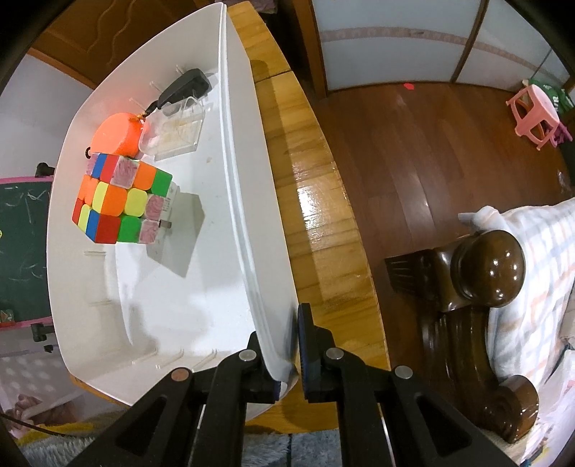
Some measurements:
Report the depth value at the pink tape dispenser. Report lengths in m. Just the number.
No pink tape dispenser in this image
